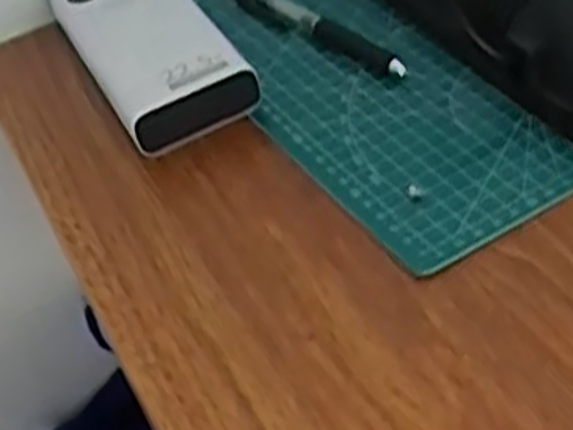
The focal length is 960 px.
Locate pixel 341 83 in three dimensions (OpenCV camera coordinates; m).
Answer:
(0.028, -0.066, 0.486)

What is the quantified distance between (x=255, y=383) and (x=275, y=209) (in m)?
0.102

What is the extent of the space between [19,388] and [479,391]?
57.4 centimetres

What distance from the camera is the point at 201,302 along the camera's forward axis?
1.346 ft

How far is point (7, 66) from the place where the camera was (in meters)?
0.540

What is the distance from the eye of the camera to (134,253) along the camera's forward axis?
0.434 metres

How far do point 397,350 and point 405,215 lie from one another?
0.227ft

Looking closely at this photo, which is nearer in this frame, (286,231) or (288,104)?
(286,231)

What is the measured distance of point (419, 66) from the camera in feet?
1.607

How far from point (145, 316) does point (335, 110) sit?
143 millimetres

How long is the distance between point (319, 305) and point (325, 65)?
15.7cm

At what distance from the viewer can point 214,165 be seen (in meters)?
0.467

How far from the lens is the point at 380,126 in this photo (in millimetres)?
459

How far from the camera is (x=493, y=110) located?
45.8 centimetres

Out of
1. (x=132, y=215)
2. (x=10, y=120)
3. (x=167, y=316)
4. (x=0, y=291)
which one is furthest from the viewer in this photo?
(x=0, y=291)

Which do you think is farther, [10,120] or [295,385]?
[10,120]

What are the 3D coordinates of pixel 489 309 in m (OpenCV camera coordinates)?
(0.080, 0.038, 0.378)

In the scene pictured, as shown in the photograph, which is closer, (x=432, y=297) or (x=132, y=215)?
(x=432, y=297)

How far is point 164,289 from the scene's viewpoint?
0.418 m

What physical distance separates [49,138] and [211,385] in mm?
193

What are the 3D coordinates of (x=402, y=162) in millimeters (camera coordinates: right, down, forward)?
(54, -24, 441)

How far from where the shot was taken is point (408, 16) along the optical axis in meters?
0.529

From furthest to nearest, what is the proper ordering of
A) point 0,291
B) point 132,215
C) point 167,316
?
point 0,291
point 132,215
point 167,316
